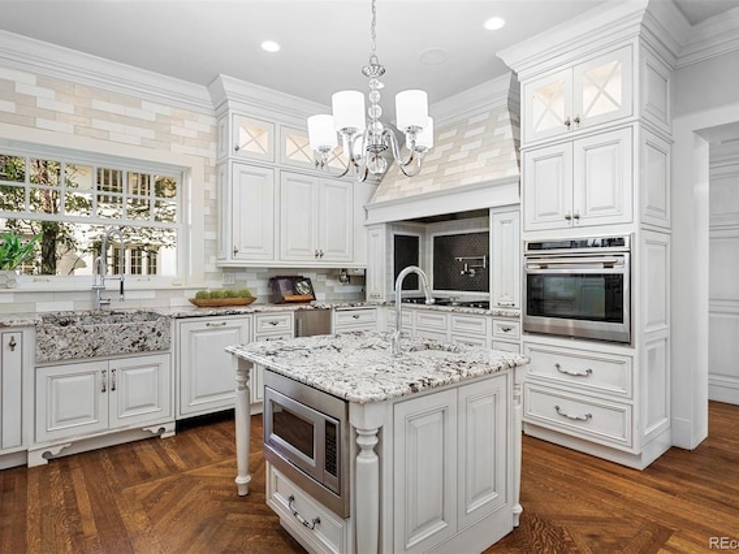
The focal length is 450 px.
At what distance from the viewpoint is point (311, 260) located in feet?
15.2

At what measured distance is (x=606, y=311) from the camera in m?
2.90

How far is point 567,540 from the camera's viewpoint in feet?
6.78

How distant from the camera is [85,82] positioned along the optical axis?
144 inches

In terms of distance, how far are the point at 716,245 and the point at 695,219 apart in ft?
5.49

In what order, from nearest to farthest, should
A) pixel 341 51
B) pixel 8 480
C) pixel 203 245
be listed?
1. pixel 8 480
2. pixel 341 51
3. pixel 203 245

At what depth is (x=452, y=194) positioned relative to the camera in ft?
13.4

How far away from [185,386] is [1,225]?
1872 millimetres

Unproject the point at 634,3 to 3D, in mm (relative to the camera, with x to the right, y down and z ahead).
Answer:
(1595, -1649, 2664)

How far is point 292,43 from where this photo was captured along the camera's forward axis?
337cm

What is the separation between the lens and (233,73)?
12.9 ft

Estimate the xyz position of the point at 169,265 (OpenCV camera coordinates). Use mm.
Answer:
(-1875, -103, 4233)

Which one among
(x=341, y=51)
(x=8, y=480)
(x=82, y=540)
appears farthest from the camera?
(x=341, y=51)

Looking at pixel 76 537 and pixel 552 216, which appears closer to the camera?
pixel 76 537

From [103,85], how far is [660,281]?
4.56 metres

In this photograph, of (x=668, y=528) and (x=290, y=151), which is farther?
(x=290, y=151)

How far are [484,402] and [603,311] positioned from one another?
145cm

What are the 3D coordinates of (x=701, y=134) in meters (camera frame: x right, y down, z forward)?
(2.34, -1.00, 3.11)

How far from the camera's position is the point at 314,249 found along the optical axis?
4656mm

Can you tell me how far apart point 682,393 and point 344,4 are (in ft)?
11.6

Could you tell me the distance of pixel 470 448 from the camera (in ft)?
6.21

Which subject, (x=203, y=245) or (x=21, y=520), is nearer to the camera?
(x=21, y=520)

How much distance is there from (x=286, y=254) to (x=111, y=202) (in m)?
1.58
